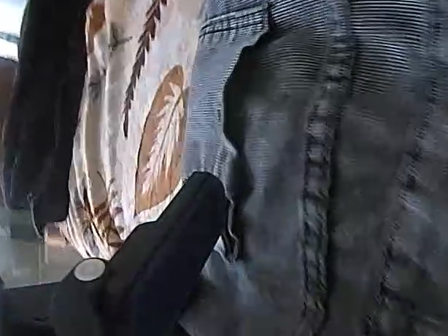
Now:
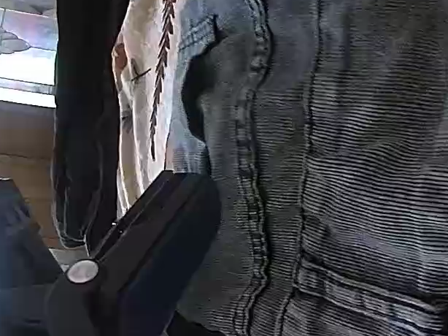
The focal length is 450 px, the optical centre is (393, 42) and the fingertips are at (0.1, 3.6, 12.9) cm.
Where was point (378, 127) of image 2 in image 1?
out of view
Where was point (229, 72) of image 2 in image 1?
[292, 74]
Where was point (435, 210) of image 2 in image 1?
out of view
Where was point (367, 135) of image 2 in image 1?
out of view
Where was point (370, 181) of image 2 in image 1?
out of view
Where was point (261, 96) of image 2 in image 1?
[349, 115]
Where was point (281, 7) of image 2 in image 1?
[374, 17]
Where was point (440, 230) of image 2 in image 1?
out of view
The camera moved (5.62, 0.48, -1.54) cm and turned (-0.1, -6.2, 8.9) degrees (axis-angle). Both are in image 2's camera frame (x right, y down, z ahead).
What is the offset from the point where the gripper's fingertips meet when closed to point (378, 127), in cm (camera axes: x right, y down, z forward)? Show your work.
In image 1: out of view, so can't triangulate
Estimated depth ≈ 14.1 cm
Right of the camera = (x - centre x) · depth / focal length = (378 - 393) · 14.1 / 450 = -0.5 cm
Down from the camera = (y - centre y) · depth / focal length = (127 - 42) · 14.1 / 450 = 2.7 cm
From the fingertips = (right, down, depth) - fingertips = (-0.5, 2.7, 14.1) - (0.1, 3.6, 12.9) = (-0.6, -0.9, 1.2) cm
If I closed now, would that point be between the fingertips? maybe
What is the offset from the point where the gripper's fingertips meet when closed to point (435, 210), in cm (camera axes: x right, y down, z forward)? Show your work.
In image 1: out of view, so can't triangulate
Estimated depth ≈ 12.1 cm
Right of the camera ≈ 1.2 cm
Down from the camera ≈ 4.8 cm
From the fingertips = (right, down, depth) - fingertips = (1.2, 4.8, 12.1) - (0.1, 3.6, 12.9) = (1.1, 1.2, -0.8) cm
If I closed now, would that point be between the fingertips? yes
